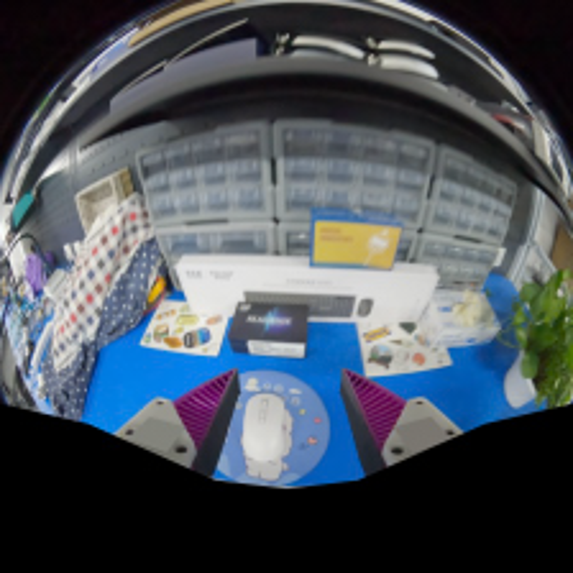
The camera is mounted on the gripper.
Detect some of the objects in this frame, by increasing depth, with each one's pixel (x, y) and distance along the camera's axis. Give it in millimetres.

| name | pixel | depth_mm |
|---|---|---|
| round blue mouse pad | [310, 436] | 292 |
| white computer mouse | [264, 431] | 293 |
| clear plastic drawer cabinet | [315, 162] | 324 |
| yellow and blue box | [338, 236] | 342 |
| clear plastic drawer cabinet | [226, 172] | 349 |
| black box | [259, 328] | 403 |
| sticker sheet | [397, 349] | 407 |
| clear plastic drawer cabinet | [464, 264] | 412 |
| clear plastic drawer cabinet | [295, 239] | 425 |
| clear plastic drawer cabinet | [246, 239] | 434 |
| white keyboard box | [211, 285] | 436 |
| sticker sheet | [172, 326] | 469 |

